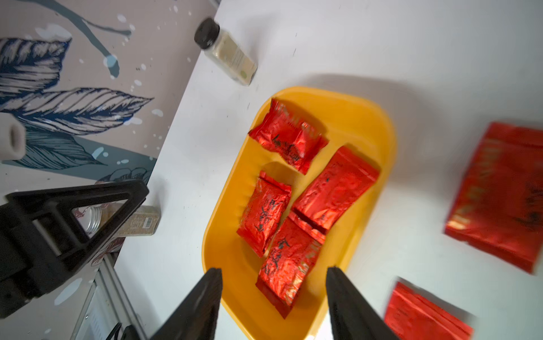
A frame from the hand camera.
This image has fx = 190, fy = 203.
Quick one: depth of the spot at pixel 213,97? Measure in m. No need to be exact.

The spot at pixel 213,97 appears at a camera distance of 0.41 m.

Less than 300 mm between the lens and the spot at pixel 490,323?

yes

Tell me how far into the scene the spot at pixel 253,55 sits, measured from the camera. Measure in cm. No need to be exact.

Looking through the camera, the spot at pixel 253,55 is about 37 cm away.

